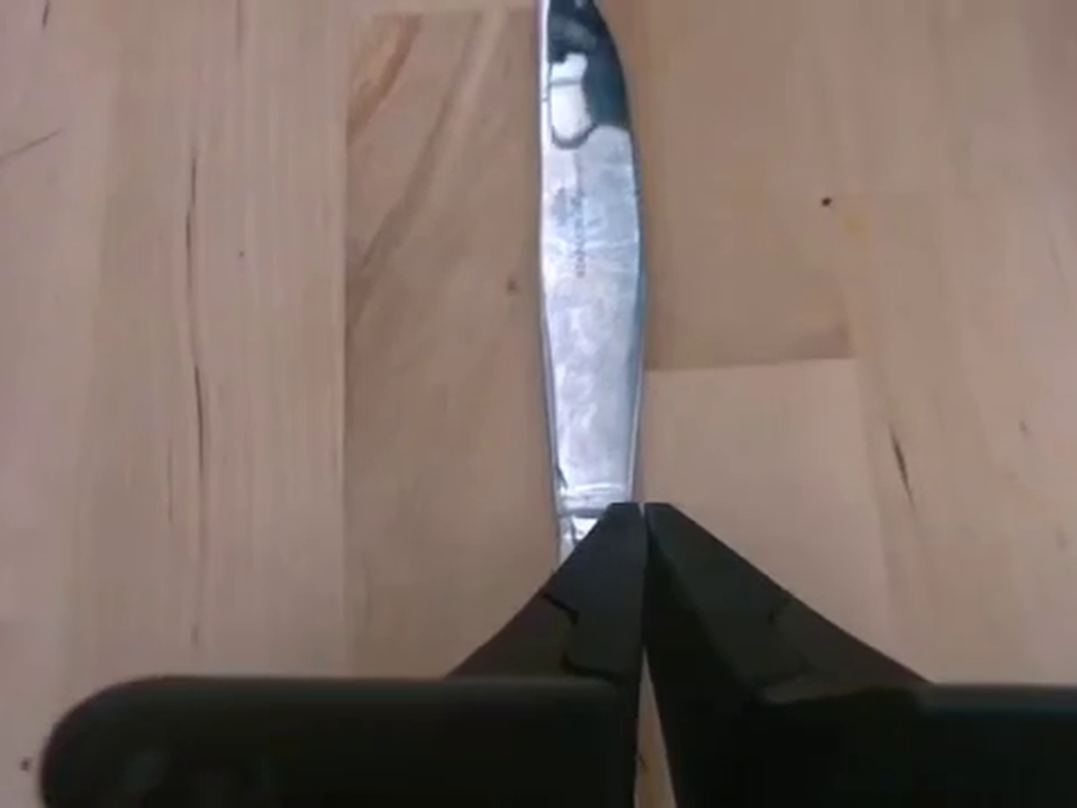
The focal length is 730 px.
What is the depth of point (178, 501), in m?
0.126
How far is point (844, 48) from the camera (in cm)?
15.0
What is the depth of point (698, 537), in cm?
9.2
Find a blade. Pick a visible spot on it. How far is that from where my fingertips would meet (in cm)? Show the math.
Where the fingertips would meet: at (653, 532), depth: about 10.9 cm
Blade: at (591, 248), depth: about 13.2 cm
Forward = object depth - fingertip depth = 13.2 - 10.9 = 2.3 cm
Right of the fingertips: about -0.9 cm
Down from the fingertips: about -4.8 cm
Distance = sqrt(forward^2 + right^2 + down^2) = sqrt(2.3^2 + (-0.9)^2 + (-4.8)^2) = 5.4 cm
